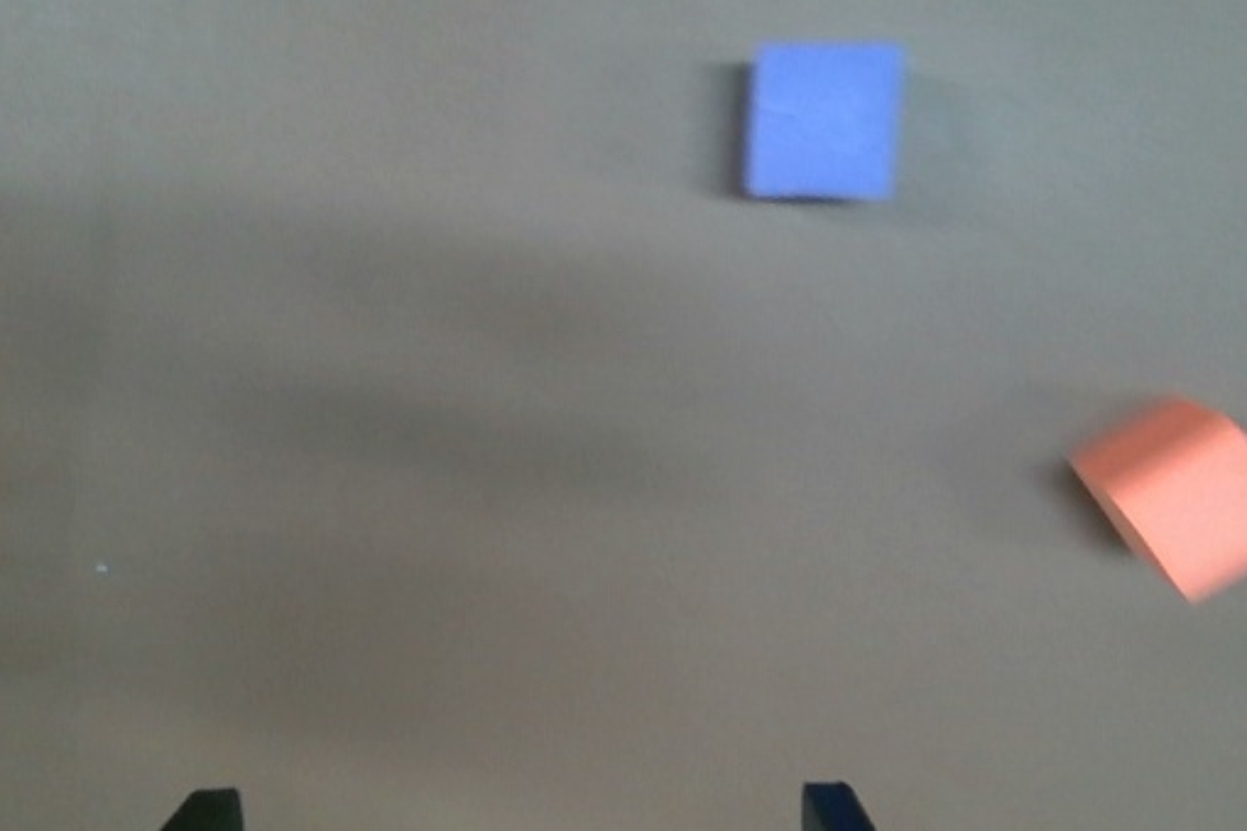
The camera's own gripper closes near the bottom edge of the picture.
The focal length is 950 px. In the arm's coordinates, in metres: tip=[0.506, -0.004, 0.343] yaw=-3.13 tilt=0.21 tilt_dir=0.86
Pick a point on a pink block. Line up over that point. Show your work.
Pink block: pixel (1179, 479)
Spot straight below the gripper: (653, 388)
Gap right in the image ≈ 0.234 m
Gap up in the image ≈ -0.024 m
Image right, in the arm's axes = (cos(yaw), sin(yaw)) = (cos(-3.13), sin(-3.13)) = (-1.000, -0.012)
Image up, in the arm's axes = (-sin(yaw), cos(yaw)) = (0.012, -1.000)
Move = gap right · image right + gap up · image up = 0.234 · (-1.000, -0.012) + (-0.024) · (0.012, -1.000) = (-0.234, 0.021) m
Target = tip + move = (0.506, -0.004) + (-0.234, 0.021) = (0.272, 0.017) m
Distance to move = √((-0.234)² + 0.021²) = 0.235 m
Already lined up (within 0.02 m)? 0.235 ≥ 0.02, so no
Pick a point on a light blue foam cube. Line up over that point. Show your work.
Light blue foam cube: pixel (824, 104)
Spot straight below the gripper: (653, 388)
Gap right in the image ≈ 0.073 m
Gap up in the image ≈ 0.133 m
Image right, in the arm's axes = (cos(yaw), sin(yaw)) = (cos(-3.13), sin(-3.13)) = (-1.000, -0.012)
Image up, in the arm's axes = (-sin(yaw), cos(yaw)) = (0.012, -1.000)
Move = gap right · image right + gap up · image up = 0.073 · (-1.000, -0.012) + 0.133 · (0.012, -1.000) = (-0.071, -0.134) m
Target = tip + move = (0.506, -0.004) + (-0.071, -0.134) = (0.435, -0.138) m
Distance to move = √((-0.071)² + (-0.134)²) = 0.152 m
Already lined up (within 0.02 m)? 0.152 ≥ 0.02, so no
